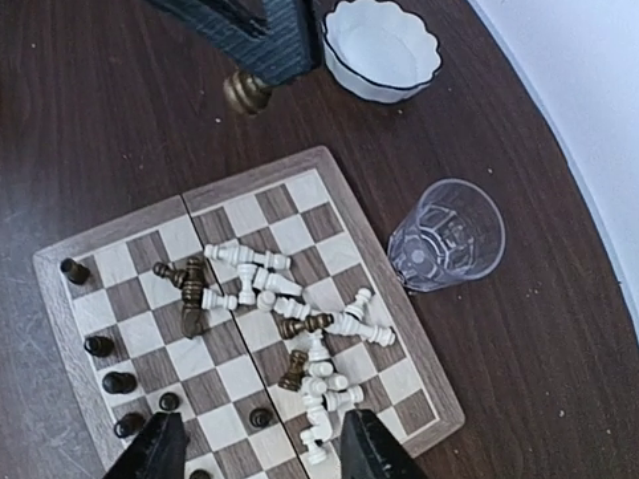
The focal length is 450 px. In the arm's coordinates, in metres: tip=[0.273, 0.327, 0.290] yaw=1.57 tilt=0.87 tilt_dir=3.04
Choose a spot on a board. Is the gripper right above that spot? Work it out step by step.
Board: pixel (294, 206)
Spot straight below the gripper: (225, 406)
Gap right in the picture: about 0.060 m
Gap up in the picture: about 0.168 m
Picture right, in the arm's axes = (cos(yaw), sin(yaw)) = (cos(1.57), sin(1.57)) = (0.001, 1.000)
Picture up, in the arm's axes = (-sin(yaw), cos(yaw)) = (-1.000, 0.001)
Move = gap right * picture right + gap up * picture up = 0.060 * (0.001, 1.000) + 0.168 * (-1.000, 0.001) = (-0.168, 0.060) m
Target = tip + move = (0.273, 0.327) + (-0.168, 0.060) = (0.105, 0.387) m
Length of the move = sqrt((-0.168)^2 + 0.060^2) = 0.178 m
Lined up (within 0.02 m)? 0.178 >= 0.02, so no
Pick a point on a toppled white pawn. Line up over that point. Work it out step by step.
Toppled white pawn: pixel (268, 281)
Spot straight below the gripper: (225, 406)
Gap right in the picture: about 0.034 m
Gap up in the picture: about 0.097 m
Picture right, in the arm's axes = (cos(yaw), sin(yaw)) = (cos(1.57), sin(1.57)) = (0.001, 1.000)
Picture up, in the arm's axes = (-sin(yaw), cos(yaw)) = (-1.000, 0.001)
Move = gap right * picture right + gap up * picture up = 0.034 * (0.001, 1.000) + 0.097 * (-1.000, 0.001) = (-0.097, 0.034) m
Target = tip + move = (0.273, 0.327) + (-0.097, 0.034) = (0.176, 0.361) m
Length of the move = sqrt((-0.097)^2 + 0.034^2) = 0.103 m
Lined up already (within 0.02 m)? 0.103 >= 0.02, so no
